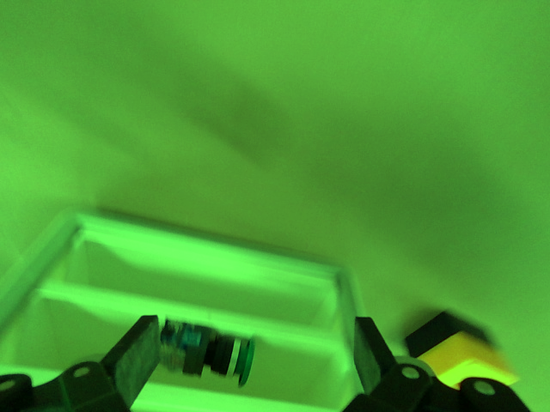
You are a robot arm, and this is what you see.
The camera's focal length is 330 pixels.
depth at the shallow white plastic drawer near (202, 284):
34.2 centimetres
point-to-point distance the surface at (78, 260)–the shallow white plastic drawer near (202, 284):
11.6 centimetres
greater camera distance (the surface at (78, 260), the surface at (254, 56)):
the surface at (78, 260)
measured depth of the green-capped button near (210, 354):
26.2 centimetres
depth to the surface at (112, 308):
25.6 centimetres
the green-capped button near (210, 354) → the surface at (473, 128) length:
27.2 centimetres
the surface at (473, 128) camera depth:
25.7 centimetres
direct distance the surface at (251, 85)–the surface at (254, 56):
2.0 centimetres
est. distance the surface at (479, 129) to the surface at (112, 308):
31.7 centimetres
